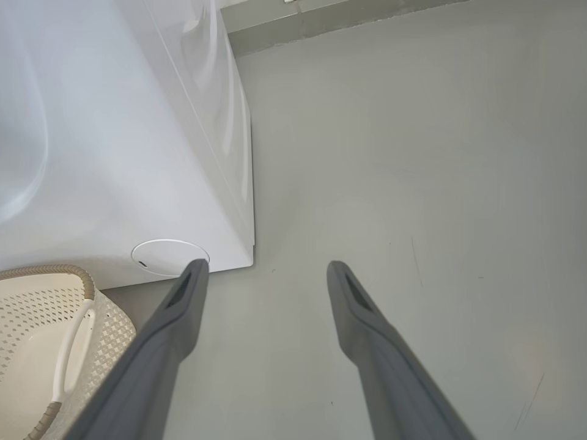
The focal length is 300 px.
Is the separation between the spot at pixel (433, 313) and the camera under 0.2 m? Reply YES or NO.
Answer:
NO.
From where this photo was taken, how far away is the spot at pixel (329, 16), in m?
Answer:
0.780 m.
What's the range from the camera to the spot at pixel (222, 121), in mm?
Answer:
379 mm.
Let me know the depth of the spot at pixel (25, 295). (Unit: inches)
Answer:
14.8 in.
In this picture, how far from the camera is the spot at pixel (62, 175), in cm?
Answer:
25.4 cm.
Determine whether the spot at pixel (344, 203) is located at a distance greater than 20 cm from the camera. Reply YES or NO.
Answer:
YES.
